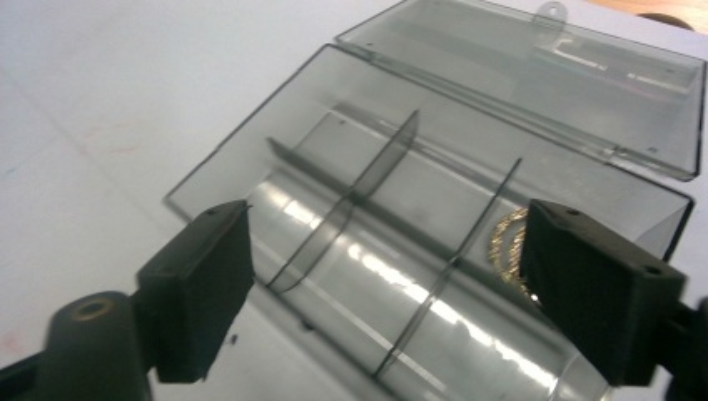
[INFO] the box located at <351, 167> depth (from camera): 214 mm
